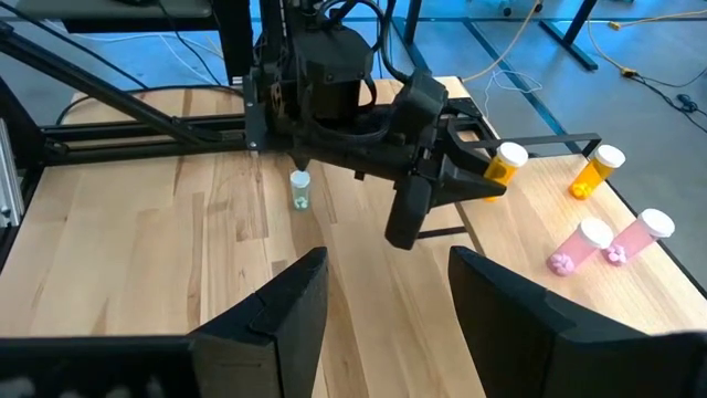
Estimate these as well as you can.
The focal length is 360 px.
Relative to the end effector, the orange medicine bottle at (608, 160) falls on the right.
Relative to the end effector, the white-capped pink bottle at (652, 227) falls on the right.
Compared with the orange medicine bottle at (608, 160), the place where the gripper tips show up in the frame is lower.
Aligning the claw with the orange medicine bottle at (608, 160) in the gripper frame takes 24.1 cm right and 3.5 cm down.
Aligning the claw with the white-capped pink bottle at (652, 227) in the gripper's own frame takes 24.1 cm right and 7.5 cm down.
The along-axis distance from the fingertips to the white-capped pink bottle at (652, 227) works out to 18.1 cm.
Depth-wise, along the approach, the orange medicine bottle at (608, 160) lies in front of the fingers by 25.5 cm.
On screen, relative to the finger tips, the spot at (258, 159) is higher.
